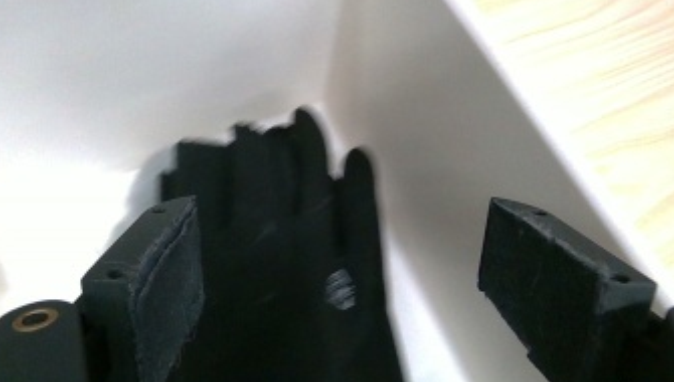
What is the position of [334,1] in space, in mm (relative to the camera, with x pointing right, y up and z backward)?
(-1, 93, -215)

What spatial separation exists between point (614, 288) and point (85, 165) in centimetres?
24.5

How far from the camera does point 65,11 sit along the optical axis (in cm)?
15.8

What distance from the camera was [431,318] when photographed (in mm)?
245

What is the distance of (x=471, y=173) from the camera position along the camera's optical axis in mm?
192

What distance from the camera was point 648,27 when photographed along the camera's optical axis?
0.358 m

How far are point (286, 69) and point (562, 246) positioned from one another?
19.3 centimetres

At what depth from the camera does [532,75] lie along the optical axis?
323 mm

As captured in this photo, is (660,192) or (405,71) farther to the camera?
(660,192)

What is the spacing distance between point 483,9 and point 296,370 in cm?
29.5

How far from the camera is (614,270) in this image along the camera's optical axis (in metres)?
0.074

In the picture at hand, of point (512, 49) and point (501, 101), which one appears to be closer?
point (501, 101)

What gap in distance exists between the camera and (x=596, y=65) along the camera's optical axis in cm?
33.5

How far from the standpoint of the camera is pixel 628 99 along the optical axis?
1.070ft

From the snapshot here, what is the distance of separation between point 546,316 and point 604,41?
1.103 ft

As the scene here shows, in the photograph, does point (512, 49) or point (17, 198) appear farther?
point (512, 49)

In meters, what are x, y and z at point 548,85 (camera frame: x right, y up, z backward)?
(0.149, 0.075, -0.322)

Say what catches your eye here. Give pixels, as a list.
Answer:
- black glove (280, 290)
